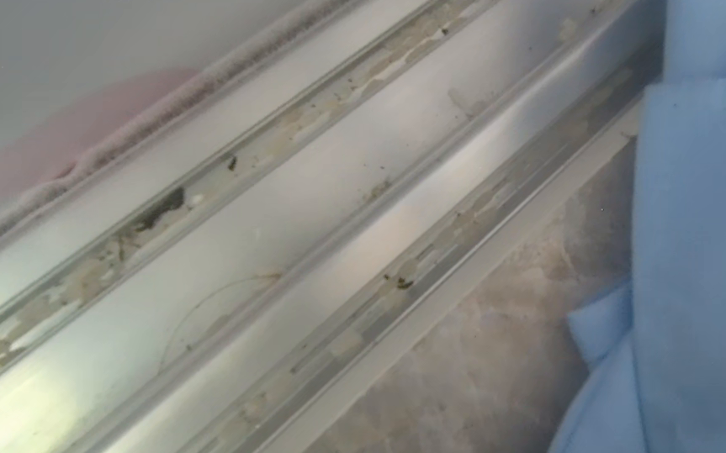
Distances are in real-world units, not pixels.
Going straight from pixel [589, 95] to pixel [202, 107] covers 9.0 centimeters.
Pixel [589, 95] sits 12.1 centimeters from the camera.
Pixel [73, 139] sits 13.1 centimeters from the camera.
The camera's distance to pixel [227, 105] is greater than its distance to pixel [52, 124] by 3.0 centimeters.
From the camera's viewpoint, the closer of pixel [202, 107] and pixel [662, 429] is pixel [662, 429].
The estimated depth of pixel [478, 413] from the camera is 10.3 centimeters.
